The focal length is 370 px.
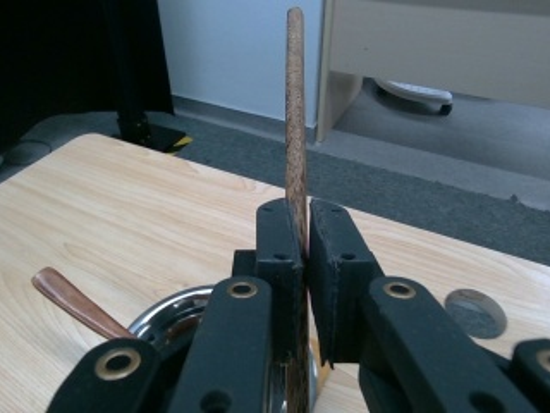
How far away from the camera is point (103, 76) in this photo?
1.55 m

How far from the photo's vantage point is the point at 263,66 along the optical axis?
1.52m

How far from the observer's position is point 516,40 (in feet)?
3.65

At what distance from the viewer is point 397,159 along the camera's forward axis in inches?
60.50

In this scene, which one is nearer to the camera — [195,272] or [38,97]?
[195,272]

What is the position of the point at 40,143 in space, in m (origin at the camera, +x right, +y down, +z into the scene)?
(-1.039, -0.278, 1.620)

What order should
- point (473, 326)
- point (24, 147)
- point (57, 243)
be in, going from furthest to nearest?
point (24, 147)
point (57, 243)
point (473, 326)

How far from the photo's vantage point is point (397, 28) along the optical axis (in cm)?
123.4

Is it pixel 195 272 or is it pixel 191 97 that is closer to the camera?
pixel 195 272

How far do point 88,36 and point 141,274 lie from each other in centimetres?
140.5

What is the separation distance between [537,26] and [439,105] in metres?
0.78

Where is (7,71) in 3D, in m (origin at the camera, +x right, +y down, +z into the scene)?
(-0.909, -0.459, 1.240)

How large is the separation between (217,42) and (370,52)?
25.11 inches

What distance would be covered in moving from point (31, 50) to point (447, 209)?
1.55 metres

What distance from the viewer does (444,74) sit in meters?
1.26

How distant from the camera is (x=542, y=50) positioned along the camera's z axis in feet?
3.61

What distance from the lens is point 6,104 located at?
1275 millimetres
